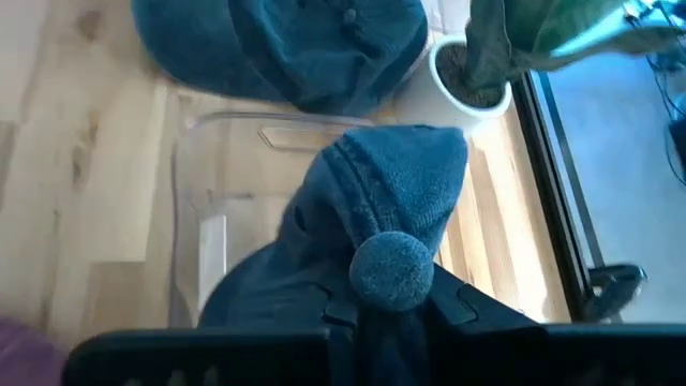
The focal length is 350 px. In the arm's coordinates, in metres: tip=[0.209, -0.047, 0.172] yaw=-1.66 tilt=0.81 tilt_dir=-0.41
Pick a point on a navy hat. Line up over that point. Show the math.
Navy hat: at (317, 54)
Where the gripper would land: (379, 252)
Offset right in the picture ≈ 0.006 m (measured in the arm's xy plane; from this camera angle, the point appears left of the landing spot)
Offset up in the picture ≈ 0.206 m
Picture right, in the arm's axes = (cos(yaw), sin(yaw)) = (cos(-1.66), sin(-1.66)) = (-0.089, -0.996)
Picture up, in the arm's axes = (-sin(yaw), cos(yaw)) = (0.996, -0.089)
Move = offset right × picture right + offset up × picture up = 0.006 × (-0.089, -0.996) + 0.206 × (0.996, -0.089) = (0.205, -0.024) m
Goal = tip + move = (0.209, -0.047) + (0.205, -0.024) = (0.414, -0.071) m
Length of the move = √(0.205² + (-0.024)²) = 0.206 m
Lined up before moving (within 0.02 m)? 0.206 ≥ 0.02, so no
